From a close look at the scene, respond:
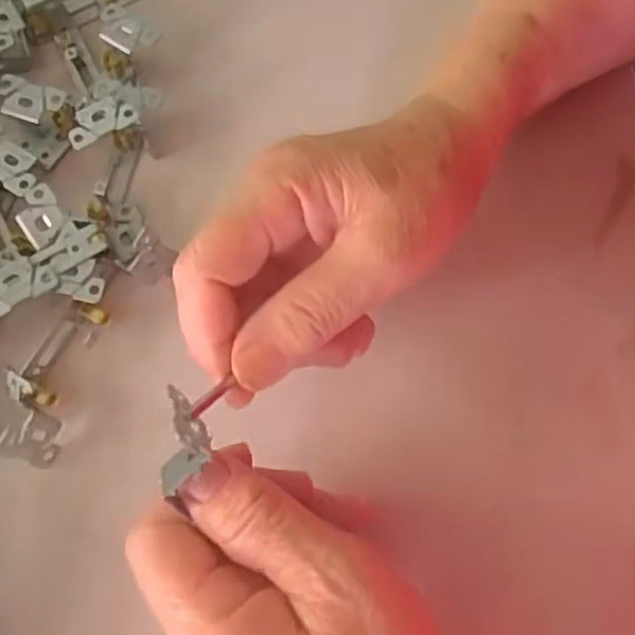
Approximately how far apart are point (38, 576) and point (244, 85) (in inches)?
9.35

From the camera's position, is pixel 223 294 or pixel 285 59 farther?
pixel 285 59

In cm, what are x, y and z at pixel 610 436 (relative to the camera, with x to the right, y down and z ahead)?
(12.5, 4.7, 32.7)

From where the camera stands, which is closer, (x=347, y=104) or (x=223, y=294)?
(x=223, y=294)

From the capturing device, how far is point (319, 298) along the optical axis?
24.9 cm

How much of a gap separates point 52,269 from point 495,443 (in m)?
0.205

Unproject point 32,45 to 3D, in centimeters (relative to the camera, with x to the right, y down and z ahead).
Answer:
(-15.0, -14.4, 36.6)

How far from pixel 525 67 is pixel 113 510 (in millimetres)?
255

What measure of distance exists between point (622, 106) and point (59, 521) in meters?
0.323

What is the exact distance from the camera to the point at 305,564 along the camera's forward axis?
24.9cm

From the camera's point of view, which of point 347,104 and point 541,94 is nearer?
point 541,94

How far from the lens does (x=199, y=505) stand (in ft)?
0.856

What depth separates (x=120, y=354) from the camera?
0.338 metres

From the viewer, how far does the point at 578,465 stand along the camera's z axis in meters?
0.325

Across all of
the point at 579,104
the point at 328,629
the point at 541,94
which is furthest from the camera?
the point at 579,104

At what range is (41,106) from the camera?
0.340 meters

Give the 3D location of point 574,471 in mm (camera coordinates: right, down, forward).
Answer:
(108, 60, 324)

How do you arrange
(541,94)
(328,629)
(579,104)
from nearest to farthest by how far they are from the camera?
(328,629), (541,94), (579,104)

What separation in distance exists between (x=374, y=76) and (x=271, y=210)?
0.172m

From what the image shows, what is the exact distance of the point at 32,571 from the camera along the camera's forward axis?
330mm

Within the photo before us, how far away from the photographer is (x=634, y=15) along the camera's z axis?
0.325 metres

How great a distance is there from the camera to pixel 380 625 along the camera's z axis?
24.7cm

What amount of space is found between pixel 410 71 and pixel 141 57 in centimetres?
14.5
